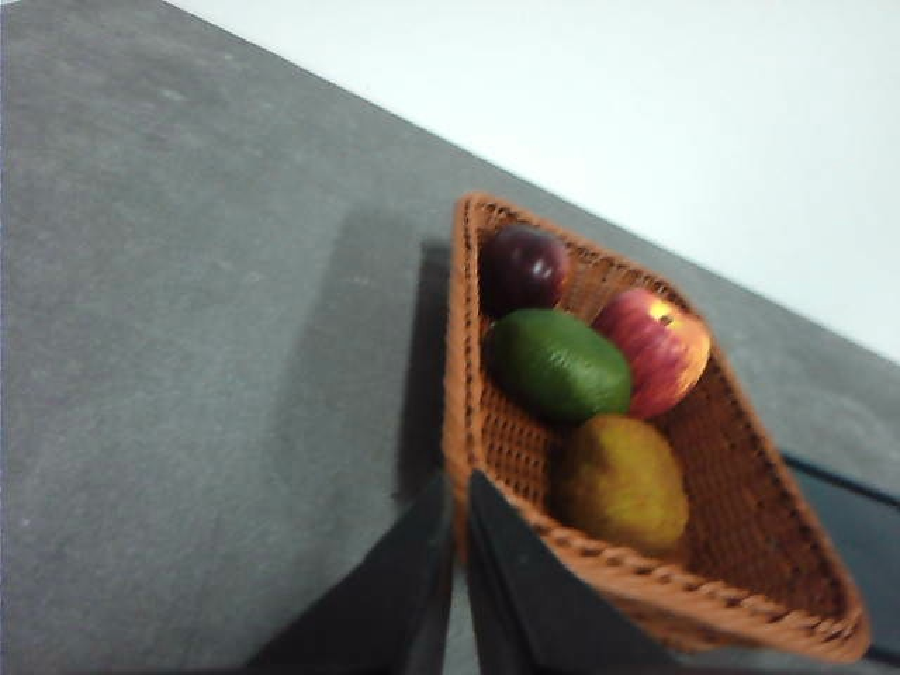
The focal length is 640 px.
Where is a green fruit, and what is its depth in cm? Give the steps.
Location: (558, 366)
Edges: (528, 411), (589, 326)
Apparent size = √((589 − 528)² + (411 − 326)²) = 105 px
True size ≈ 5.7 cm
Distance from the camera = focal length × true size ÷ apparent size = 640 × 5.7 ÷ 105 = 34.7 cm
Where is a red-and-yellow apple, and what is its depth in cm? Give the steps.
Location: (654, 350)
Edges: (634, 289), (680, 401)
Apparent size = √((680 − 634)² + (401 − 289)²) = 121 px
True size ≈ 7.1 cm
Distance from the camera = focal length × true size ÷ apparent size = 640 × 7.1 ÷ 121 = 37.6 cm
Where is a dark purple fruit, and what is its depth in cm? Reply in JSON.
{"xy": [523, 269], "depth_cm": 38.8}
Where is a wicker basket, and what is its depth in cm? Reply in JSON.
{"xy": [471, 366], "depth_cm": 27.1}
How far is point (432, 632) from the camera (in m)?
0.095
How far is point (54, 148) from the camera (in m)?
0.352
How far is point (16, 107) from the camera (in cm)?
36.5
